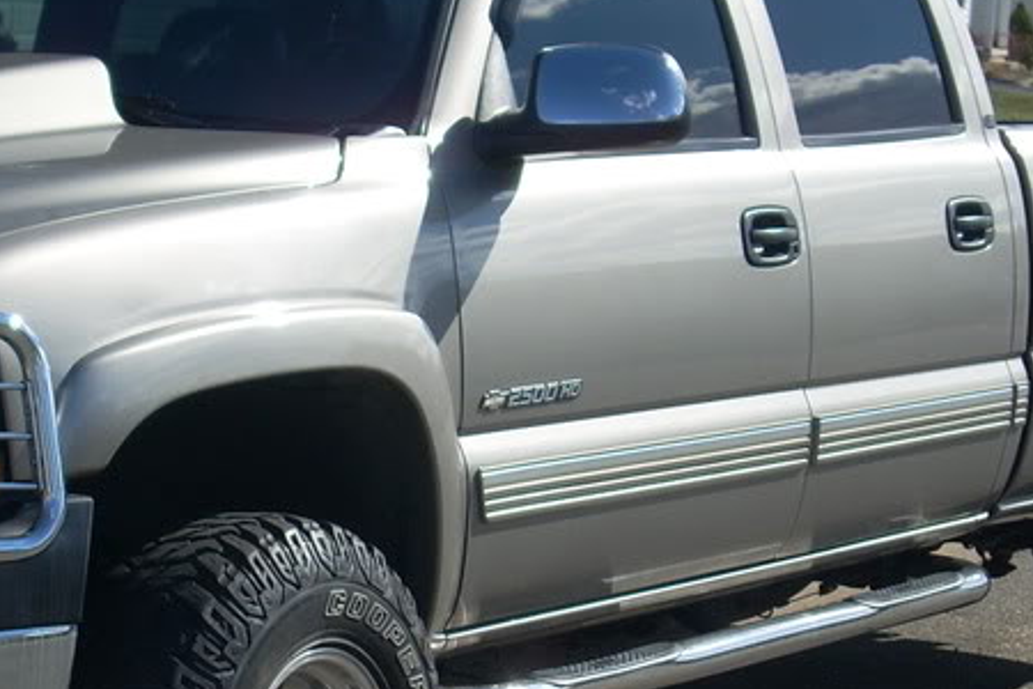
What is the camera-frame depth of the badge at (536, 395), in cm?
618.1
